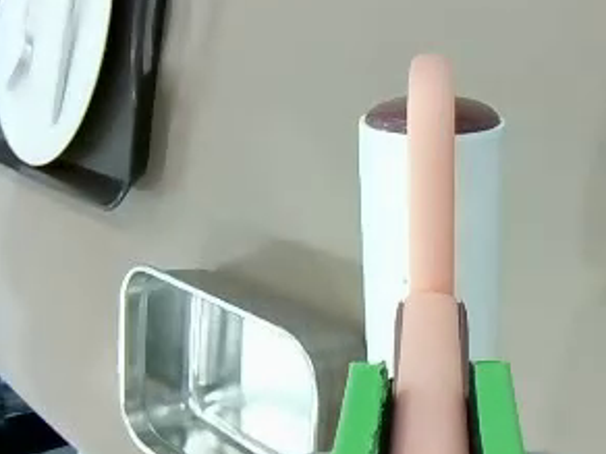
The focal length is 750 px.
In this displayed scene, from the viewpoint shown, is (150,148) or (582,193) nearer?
(582,193)

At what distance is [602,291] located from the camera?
12.12 inches

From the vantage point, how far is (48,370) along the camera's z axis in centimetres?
72.5

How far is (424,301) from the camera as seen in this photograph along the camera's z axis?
17.0 centimetres

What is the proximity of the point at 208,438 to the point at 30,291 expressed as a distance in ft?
1.099

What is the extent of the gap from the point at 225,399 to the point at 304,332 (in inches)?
5.99

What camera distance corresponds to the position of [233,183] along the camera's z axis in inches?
19.13

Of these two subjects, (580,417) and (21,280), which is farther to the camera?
(21,280)

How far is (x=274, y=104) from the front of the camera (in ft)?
1.482

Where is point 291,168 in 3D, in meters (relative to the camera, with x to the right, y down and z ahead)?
(-0.007, -0.034, 0.446)

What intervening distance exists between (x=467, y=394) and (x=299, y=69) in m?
0.321

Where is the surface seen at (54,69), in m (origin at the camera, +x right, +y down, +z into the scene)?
(-0.227, -0.139, 0.649)

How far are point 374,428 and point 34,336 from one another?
2.260 ft

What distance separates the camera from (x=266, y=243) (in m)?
0.466

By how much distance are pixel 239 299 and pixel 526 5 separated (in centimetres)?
22.4

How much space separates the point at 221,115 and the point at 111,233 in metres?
0.173

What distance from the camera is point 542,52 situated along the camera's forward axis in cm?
32.1

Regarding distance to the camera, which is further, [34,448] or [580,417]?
[34,448]

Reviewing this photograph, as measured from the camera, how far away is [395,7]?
0.381m

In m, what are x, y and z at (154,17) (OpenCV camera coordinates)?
(-0.111, -0.150, 0.529)

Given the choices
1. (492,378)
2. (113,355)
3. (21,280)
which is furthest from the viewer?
(21,280)

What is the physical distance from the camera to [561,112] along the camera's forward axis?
31.6 cm

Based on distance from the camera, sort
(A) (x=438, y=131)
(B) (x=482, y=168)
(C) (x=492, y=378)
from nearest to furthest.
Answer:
(C) (x=492, y=378), (A) (x=438, y=131), (B) (x=482, y=168)
